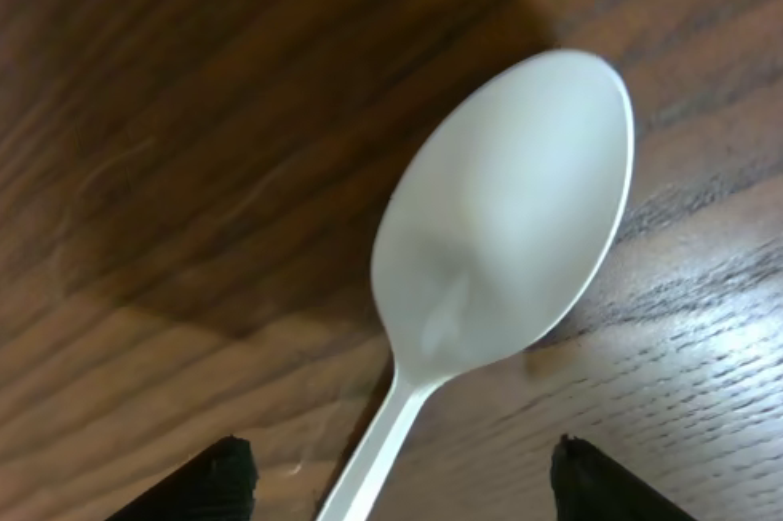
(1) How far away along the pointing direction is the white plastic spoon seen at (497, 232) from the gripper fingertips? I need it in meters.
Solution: 0.015 m.
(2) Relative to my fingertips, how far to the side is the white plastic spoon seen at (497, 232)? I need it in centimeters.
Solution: 1.9 cm to the right.
